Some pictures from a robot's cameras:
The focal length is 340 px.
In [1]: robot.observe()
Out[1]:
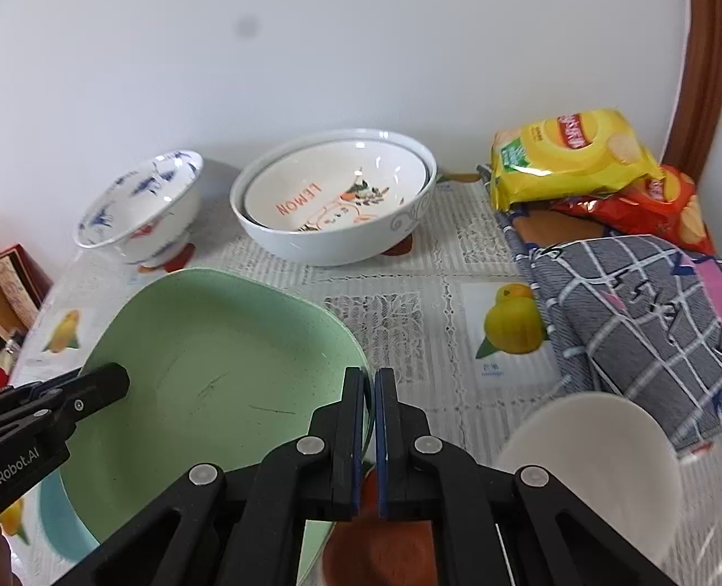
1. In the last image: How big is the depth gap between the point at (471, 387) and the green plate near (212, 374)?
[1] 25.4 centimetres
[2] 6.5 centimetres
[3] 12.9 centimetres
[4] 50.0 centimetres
2
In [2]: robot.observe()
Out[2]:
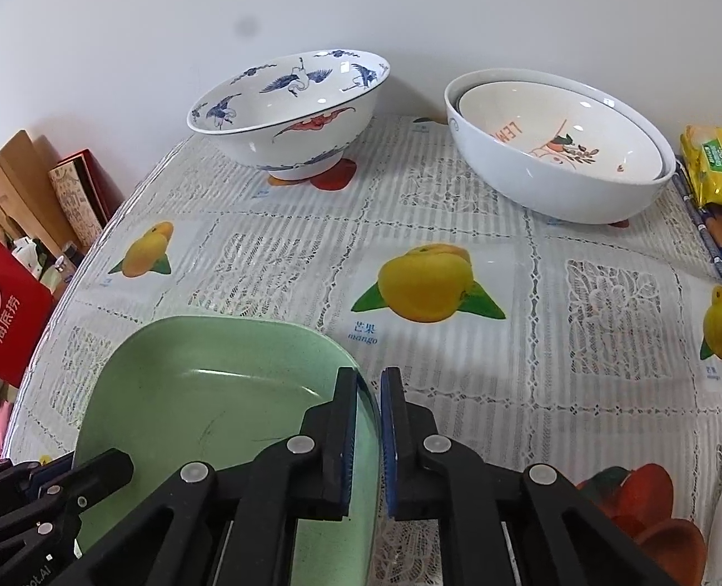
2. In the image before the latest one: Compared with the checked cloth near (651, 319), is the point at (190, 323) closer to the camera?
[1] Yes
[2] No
1
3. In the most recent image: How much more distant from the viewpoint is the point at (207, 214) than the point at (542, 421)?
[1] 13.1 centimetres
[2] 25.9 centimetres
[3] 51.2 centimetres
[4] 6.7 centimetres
1
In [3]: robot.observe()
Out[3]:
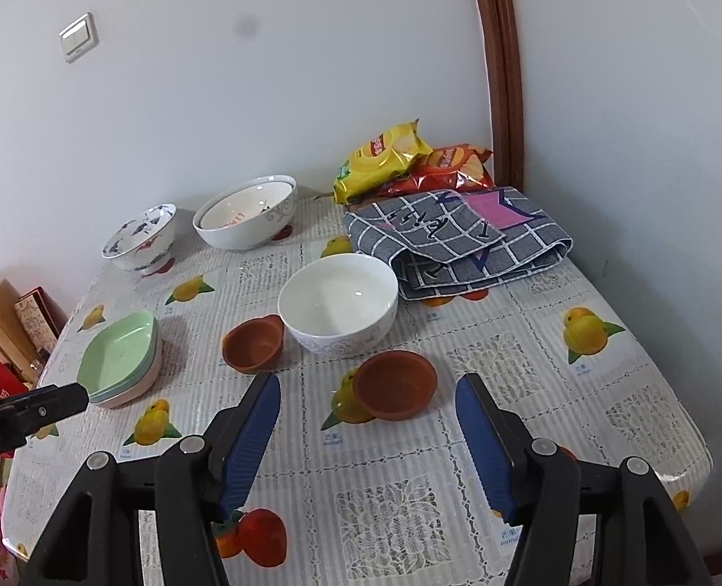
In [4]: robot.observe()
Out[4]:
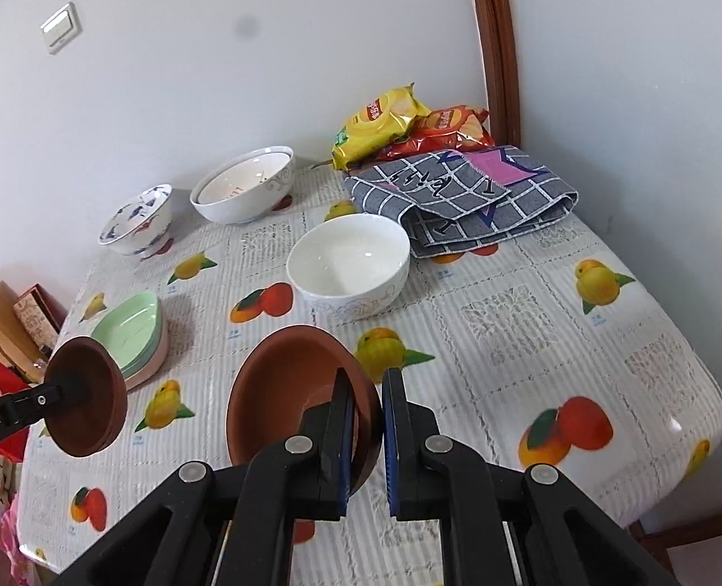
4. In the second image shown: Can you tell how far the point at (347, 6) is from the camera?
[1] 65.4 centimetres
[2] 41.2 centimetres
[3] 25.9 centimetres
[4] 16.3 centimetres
3
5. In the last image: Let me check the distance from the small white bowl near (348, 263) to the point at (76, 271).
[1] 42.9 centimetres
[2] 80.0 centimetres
2
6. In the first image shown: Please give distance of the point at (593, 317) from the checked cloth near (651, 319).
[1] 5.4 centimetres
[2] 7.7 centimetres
2
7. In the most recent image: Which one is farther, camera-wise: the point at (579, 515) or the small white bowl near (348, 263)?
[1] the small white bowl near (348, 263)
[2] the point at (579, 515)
1
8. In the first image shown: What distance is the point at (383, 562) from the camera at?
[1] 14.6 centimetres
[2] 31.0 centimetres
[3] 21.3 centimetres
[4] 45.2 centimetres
1
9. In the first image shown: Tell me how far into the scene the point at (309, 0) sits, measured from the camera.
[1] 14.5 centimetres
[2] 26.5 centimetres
2
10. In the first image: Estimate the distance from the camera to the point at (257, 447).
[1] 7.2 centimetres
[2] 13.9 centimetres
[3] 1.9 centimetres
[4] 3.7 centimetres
2
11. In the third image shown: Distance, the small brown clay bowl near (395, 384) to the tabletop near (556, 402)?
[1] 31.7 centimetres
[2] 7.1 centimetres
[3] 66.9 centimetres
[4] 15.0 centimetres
4
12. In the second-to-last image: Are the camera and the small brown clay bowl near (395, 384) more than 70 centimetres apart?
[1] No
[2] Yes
1
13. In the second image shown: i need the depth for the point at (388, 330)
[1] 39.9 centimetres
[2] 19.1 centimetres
2
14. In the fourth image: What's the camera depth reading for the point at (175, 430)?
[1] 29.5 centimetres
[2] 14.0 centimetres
1
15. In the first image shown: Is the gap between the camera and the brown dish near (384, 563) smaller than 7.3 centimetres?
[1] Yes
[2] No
2
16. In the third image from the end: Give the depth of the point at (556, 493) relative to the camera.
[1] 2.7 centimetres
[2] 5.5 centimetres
2
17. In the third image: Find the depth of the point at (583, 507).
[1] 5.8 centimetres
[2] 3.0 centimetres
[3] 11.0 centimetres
1
